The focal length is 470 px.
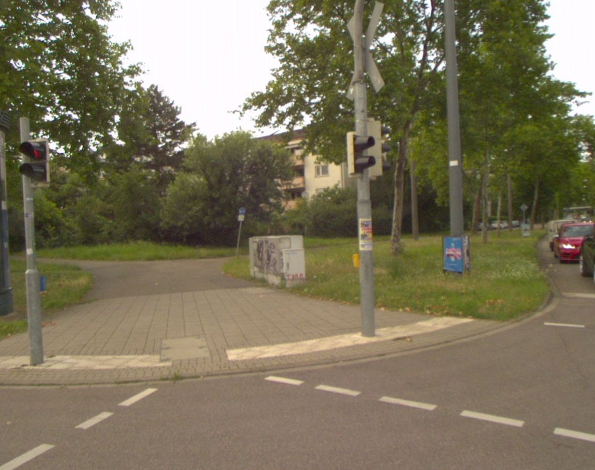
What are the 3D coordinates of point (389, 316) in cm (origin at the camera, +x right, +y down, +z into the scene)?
(170, 153, 902)

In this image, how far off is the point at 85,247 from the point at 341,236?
74.3ft

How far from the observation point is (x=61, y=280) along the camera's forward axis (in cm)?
1726

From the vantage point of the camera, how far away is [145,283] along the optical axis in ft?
54.4

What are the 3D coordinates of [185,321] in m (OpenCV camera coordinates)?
(-2.30, 1.75, 9.50)

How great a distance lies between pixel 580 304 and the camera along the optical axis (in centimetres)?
978

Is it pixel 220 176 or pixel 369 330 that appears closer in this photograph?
pixel 369 330

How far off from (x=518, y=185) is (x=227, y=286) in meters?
54.8

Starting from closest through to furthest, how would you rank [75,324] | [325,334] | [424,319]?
[325,334]
[424,319]
[75,324]

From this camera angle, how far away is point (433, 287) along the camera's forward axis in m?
11.3

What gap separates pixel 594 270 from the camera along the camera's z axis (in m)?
10.4

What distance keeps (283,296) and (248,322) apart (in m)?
3.38

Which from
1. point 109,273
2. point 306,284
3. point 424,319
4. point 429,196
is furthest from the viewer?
point 429,196

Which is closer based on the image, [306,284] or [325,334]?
[325,334]

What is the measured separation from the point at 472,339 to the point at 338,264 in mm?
12273

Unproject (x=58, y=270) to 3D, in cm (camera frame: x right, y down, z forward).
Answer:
(-1129, 169, 2158)

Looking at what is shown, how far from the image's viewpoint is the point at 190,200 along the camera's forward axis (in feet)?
108

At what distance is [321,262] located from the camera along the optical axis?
19.2m

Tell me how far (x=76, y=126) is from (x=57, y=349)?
11.0 m

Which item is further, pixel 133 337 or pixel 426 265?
pixel 426 265

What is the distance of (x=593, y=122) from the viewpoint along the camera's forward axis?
39305mm

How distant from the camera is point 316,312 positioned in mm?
9854

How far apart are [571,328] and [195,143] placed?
26.2 metres
